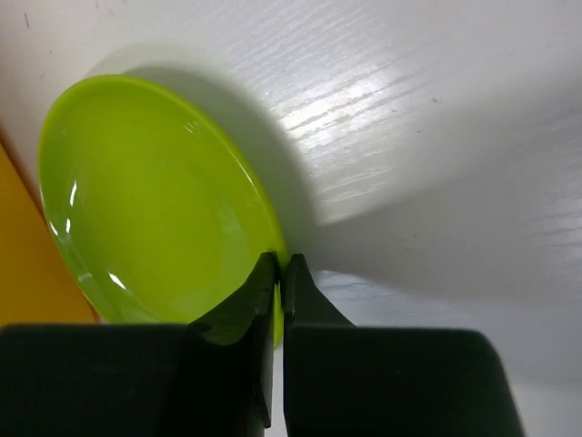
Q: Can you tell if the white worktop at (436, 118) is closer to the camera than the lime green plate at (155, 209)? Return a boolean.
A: True
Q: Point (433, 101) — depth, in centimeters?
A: 10.5 cm.
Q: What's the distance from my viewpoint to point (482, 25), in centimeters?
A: 9.3 cm.
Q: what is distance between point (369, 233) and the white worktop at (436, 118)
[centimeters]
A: 4.5 cm.
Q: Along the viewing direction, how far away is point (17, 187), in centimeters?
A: 21.0 cm.
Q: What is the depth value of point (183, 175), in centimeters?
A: 15.1 cm.
